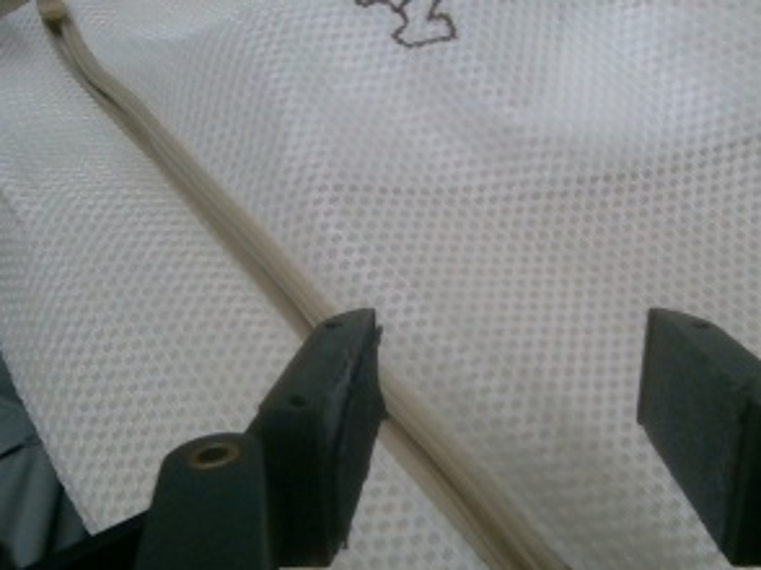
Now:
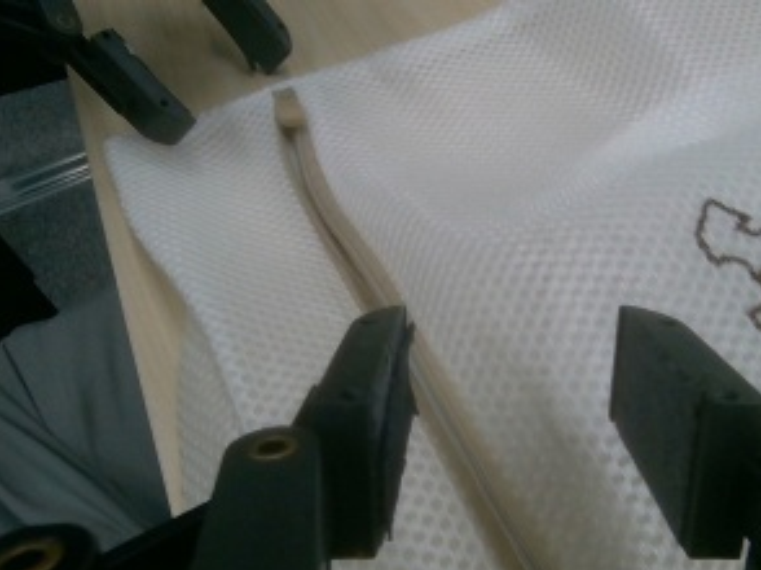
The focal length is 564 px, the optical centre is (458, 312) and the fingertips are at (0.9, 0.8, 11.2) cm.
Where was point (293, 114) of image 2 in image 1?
[53, 6]
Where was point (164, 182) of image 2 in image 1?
out of view
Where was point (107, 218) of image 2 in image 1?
out of view
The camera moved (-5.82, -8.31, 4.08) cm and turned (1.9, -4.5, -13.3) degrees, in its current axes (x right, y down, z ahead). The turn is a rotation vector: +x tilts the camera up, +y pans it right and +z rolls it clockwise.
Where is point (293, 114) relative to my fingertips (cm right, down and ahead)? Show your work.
Match in image 1: (53, 6)
Lens distortion: small
With the camera's turn undone = (53, 6) rotated by (-1.9, 4.5, 13.3) degrees = (195, -31)
Parallax in y = -31 - 114 = -145 px
Pixels from centre = -31 - 312 = -343 px
Depth = (focal length · move down - pixels from centre · move ahead) / parallax = (564 · (-8.31) - (-343) · 4.08) / (-145) = (-4686.84 - (-1399.44)) / (-145) = -3287.4 / (-145) = 22.7 cm
Right of the camera = (x - centre x) · depth / focal length = (293 - 458) · 22.7 / 564 = -6.6 cm
Down from the camera = (y - centre y) · depth / focal length = (114 - 312) · 22.7 / 564 = -8.0 cm
From the fingertips = (right, down, depth) - fingertips = (-6.6, -8.0, 22.7) - (0.9, 0.8, 11.2) = (-7.5, -8.8, 11.5) cm
Is that point where the fingertips would close? no
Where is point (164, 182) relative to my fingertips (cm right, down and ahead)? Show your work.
Match in image 1: out of view, so can't triangulate
Estimated depth ≈ 21.5 cm
Right of the camera = (x - centre x) · depth / focal length = (164 - 458) · 21.5 / 564 = -11.2 cm
Down from the camera = (y - centre y) · depth / focal length = (182 - 312) · 21.5 / 564 = -5.0 cm
From the fingertips = (right, down, depth) - fingertips = (-11.2, -5.0, 21.5) - (0.9, 0.8, 11.2) = (-12.1, -5.8, 10.3) cm
Is that point where the fingertips would close? no
